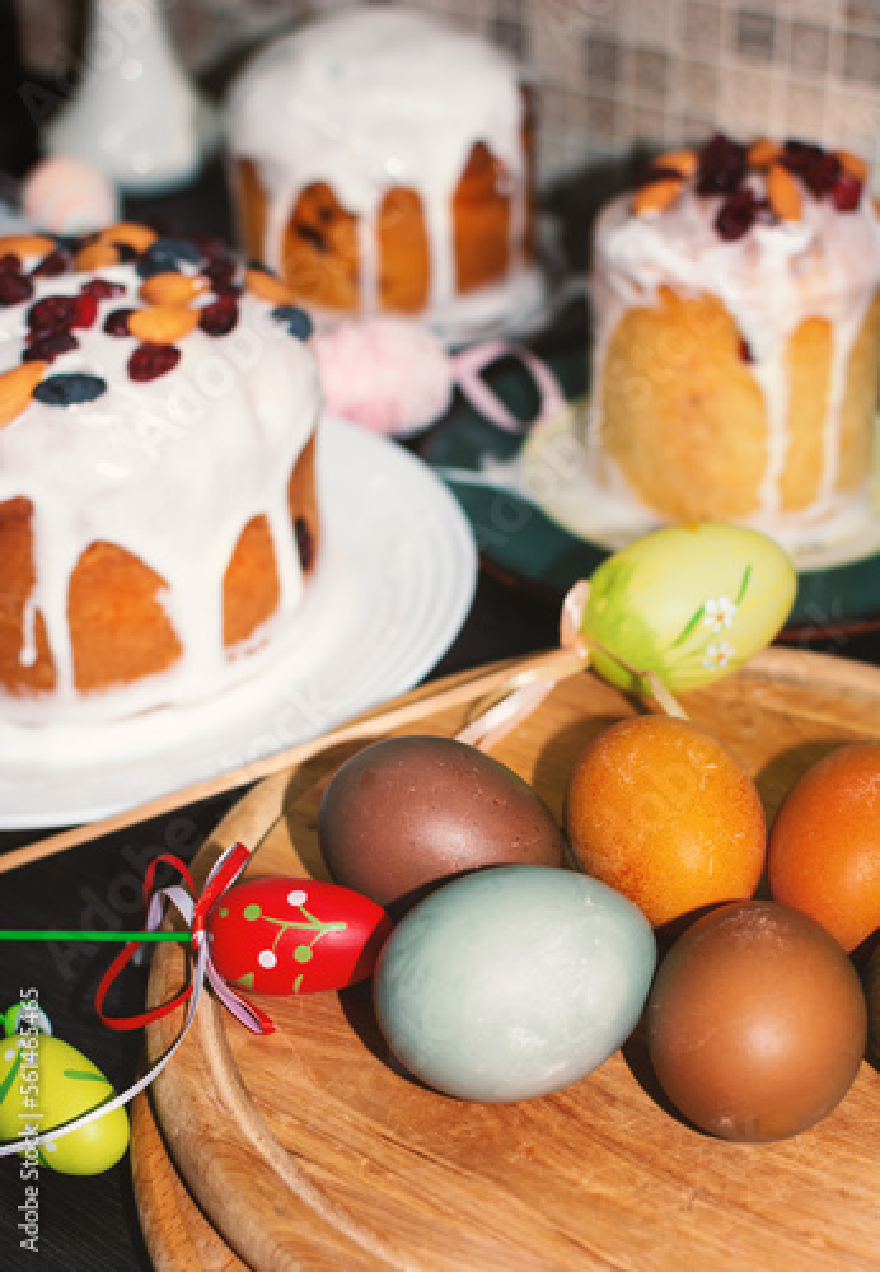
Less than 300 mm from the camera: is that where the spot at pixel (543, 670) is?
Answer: Nope
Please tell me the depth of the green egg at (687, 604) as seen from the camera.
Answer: The distance from the camera to the green egg at (687, 604) is 553 mm.
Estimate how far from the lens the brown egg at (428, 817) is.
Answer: From the viewpoint of this photo, the brown egg at (428, 817) is 489 mm away.
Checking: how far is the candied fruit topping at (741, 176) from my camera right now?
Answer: From where the picture was taken, the candied fruit topping at (741, 176) is about 639 mm away.
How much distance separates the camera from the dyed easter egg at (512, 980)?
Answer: The dyed easter egg at (512, 980) lies at roughly 445 mm from the camera.
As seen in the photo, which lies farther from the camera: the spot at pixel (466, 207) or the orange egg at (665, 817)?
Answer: Of the spot at pixel (466, 207) and the orange egg at (665, 817), the more remote from the camera is the spot at pixel (466, 207).
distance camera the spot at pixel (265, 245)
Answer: The estimated depth of the spot at pixel (265, 245) from the camera is 790 mm.
